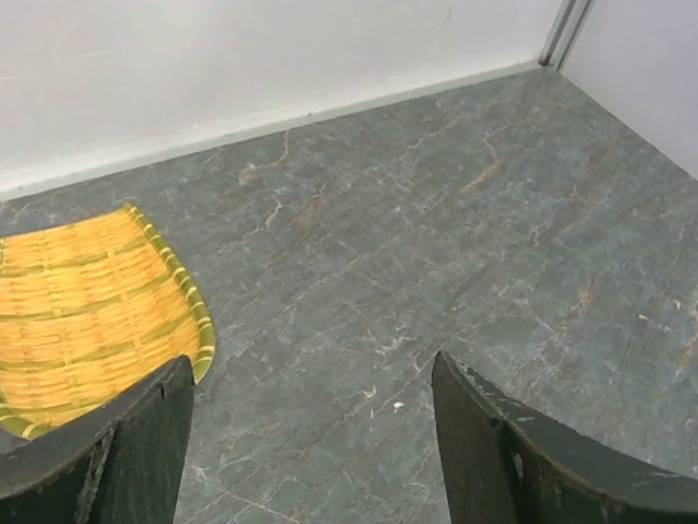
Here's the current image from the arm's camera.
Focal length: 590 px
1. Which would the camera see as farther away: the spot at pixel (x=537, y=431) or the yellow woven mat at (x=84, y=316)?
the yellow woven mat at (x=84, y=316)
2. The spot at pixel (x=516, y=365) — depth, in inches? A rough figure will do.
about 20 in
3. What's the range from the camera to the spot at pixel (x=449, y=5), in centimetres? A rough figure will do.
about 74 cm
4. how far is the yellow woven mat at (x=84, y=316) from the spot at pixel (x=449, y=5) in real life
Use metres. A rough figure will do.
about 0.56 m
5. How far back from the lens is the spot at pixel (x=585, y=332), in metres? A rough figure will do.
about 0.55 m
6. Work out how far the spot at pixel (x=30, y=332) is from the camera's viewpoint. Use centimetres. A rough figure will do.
about 45 cm
